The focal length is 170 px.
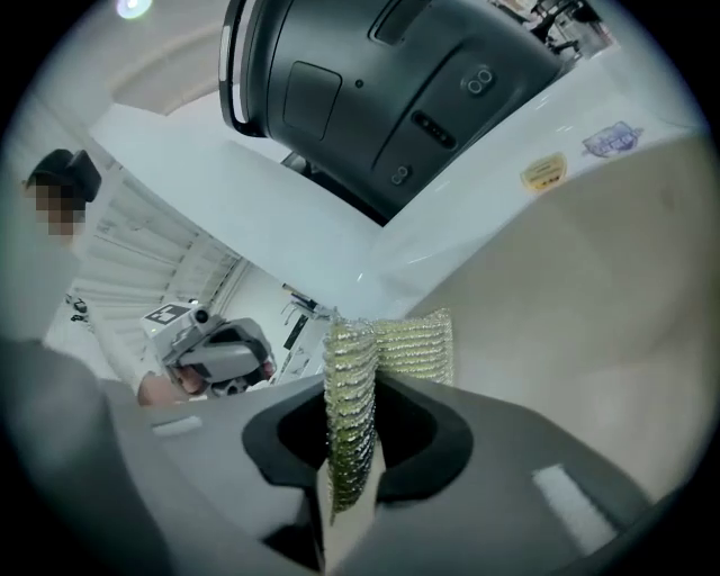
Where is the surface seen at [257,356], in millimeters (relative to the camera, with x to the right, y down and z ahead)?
(-90, 61, 130)

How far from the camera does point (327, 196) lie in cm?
37.5

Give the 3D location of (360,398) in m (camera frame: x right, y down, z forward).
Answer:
(0.001, 0.058, 0.078)

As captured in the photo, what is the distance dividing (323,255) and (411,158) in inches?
10.70

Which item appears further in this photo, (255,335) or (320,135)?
(320,135)

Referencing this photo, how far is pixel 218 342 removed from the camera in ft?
0.516

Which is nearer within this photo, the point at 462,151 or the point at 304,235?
the point at 462,151

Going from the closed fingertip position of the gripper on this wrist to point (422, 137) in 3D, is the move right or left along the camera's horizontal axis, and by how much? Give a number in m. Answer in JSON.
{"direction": "right", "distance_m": 0.116}

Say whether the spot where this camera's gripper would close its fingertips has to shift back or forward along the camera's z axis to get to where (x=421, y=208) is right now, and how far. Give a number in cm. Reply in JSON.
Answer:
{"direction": "forward", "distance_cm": 10.8}

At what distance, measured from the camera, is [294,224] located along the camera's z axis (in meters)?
0.352

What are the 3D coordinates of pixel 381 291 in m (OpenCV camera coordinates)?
(0.039, 0.008, 0.288)

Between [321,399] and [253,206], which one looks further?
[253,206]

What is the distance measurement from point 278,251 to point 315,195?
15.9 cm

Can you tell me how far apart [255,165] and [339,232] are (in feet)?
0.908

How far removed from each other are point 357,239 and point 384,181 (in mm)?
145

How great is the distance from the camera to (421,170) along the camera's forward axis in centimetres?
27.8

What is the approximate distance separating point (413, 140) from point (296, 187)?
27.4 centimetres

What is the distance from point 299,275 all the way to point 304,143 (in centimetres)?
32.6

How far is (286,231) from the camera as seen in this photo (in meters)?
0.350

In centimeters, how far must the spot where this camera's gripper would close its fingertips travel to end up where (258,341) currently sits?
9.3

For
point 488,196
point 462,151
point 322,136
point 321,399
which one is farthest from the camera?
point 322,136

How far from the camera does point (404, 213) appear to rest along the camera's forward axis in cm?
25.6

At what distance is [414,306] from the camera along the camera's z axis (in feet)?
0.767

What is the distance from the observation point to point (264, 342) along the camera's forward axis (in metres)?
0.150

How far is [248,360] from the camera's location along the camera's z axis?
12.6cm

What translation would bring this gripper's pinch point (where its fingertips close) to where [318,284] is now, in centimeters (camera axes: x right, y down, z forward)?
(-8.6, -6.0, 27.7)

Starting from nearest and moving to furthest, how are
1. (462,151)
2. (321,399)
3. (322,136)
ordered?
(321,399) → (462,151) → (322,136)
